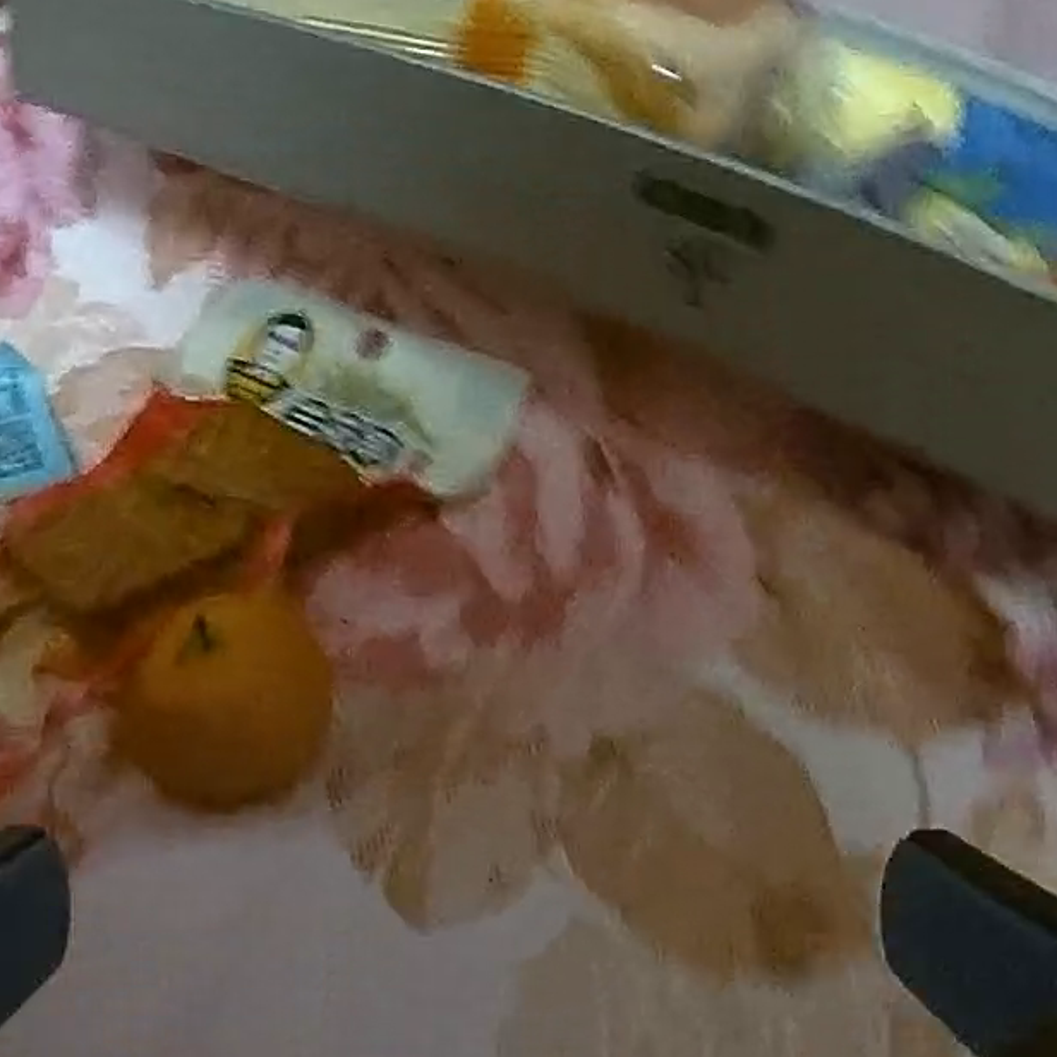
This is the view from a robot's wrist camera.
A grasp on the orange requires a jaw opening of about 1.6 inches.
